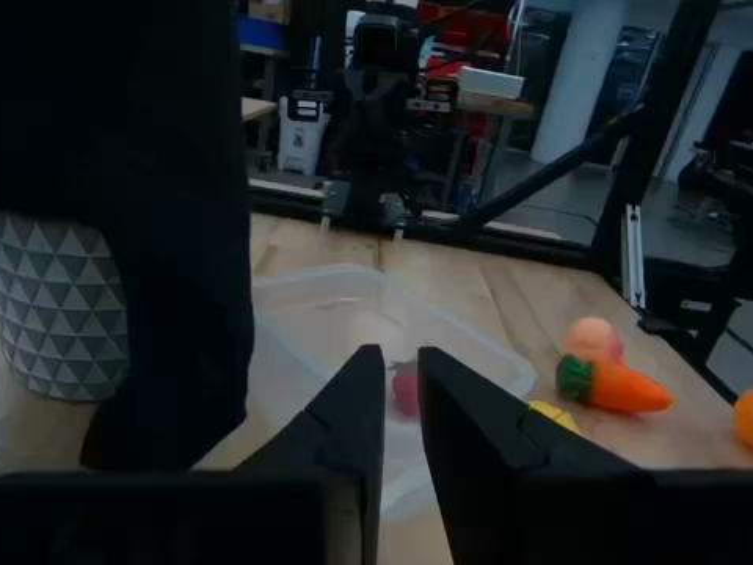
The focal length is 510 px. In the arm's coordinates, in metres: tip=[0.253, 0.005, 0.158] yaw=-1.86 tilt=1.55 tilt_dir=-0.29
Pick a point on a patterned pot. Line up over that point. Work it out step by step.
Patterned pot: pixel (55, 306)
Where the gripper would land: below the picture
Offset right in the picture ≈ -0.174 m
Offset up in the picture ≈ 0.179 m
Picture right, in the arm's axes = (cos(yaw), sin(yaw)) = (cos(-1.86), sin(-1.86)) = (-0.285, -0.958)
Picture up, in the arm's axes = (-sin(yaw), cos(yaw)) = (0.958, -0.285)
Move = offset right · picture right + offset up · picture up = -0.174 · (-0.285, -0.958) + 0.179 · (0.958, -0.285) = (0.221, 0.116) m
Target = tip + move = (0.253, 0.005) + (0.221, 0.116) = (0.474, 0.121) m
Length of the move = √(0.221² + 0.116²) = 0.250 m
Lined up to begin with (within 0.02 m)? 0.250 ≥ 0.02, so no
